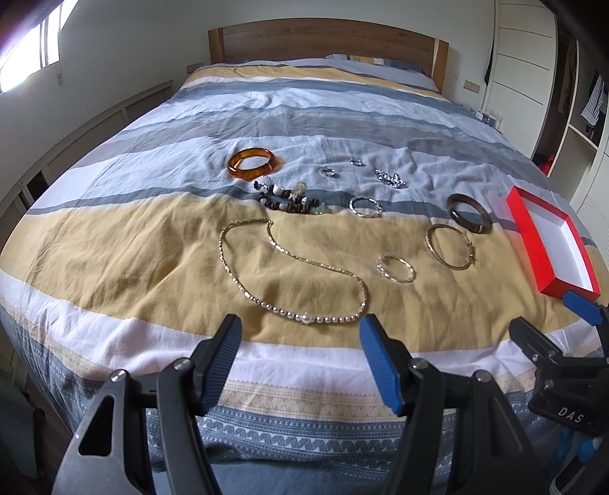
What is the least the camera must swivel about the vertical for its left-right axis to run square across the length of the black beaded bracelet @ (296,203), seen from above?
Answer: 63 degrees
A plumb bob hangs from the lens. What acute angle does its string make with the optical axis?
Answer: 41 degrees
